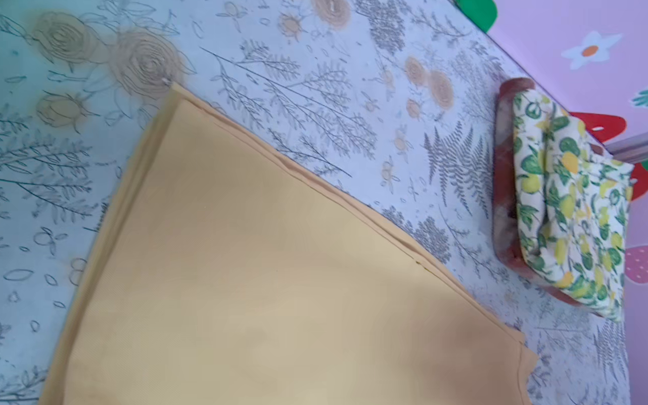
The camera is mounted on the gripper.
**Quick one: depth of the surface at x=415, y=85, in cm?**
36.2

**How far away does the surface at x=449, y=366 sit from the point where this was shot, in cm?**
29.5

**Which is more close to camera, the surface at x=255, y=177 or the surface at x=410, y=350?**
surface at x=255, y=177

**Say the depth of the surface at x=125, y=25. Report lengths in cm.**
21.4

